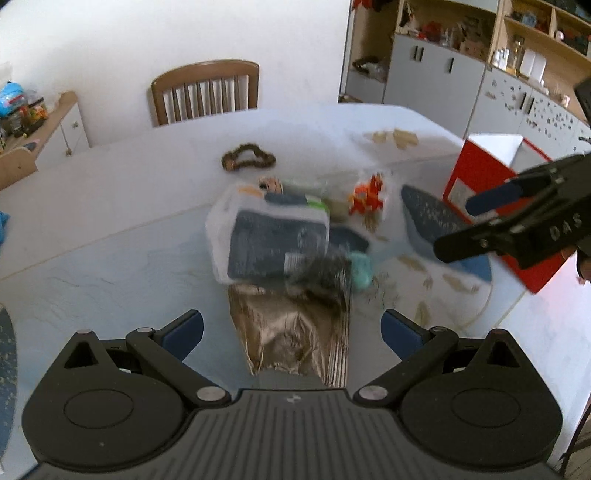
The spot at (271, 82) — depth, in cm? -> 116.4 cm.
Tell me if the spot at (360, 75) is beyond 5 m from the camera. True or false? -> False.
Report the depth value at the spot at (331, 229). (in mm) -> 316 mm.
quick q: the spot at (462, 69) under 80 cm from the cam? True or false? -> False.
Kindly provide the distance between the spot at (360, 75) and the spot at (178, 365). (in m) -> 3.277 m.
